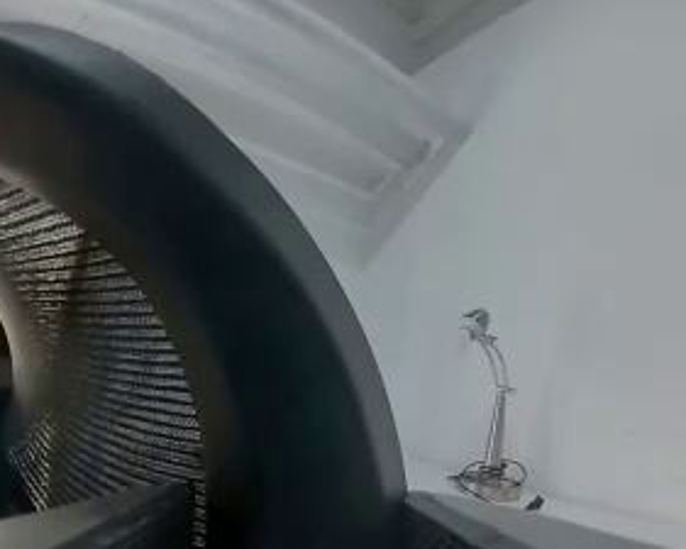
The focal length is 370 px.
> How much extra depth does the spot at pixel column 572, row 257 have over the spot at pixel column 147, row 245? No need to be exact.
80 cm
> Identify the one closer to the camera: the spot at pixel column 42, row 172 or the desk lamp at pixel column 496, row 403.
the spot at pixel column 42, row 172
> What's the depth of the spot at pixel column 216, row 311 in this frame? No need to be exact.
8 cm
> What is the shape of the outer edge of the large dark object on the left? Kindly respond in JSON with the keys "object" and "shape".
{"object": "large dark object on the left", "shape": "curved, like an arc"}
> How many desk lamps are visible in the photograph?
There is one desk lamp visible.
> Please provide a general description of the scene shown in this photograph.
A large, dark, curved object with a ribbed, mesh-like interior fills the left side of the view. On the right, a slender metallic desk lamp stands on a pale surface in front of a plain, light-coloured wall. Pale beams or mouldings are visible toward the top of the image.
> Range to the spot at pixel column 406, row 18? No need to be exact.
193 cm
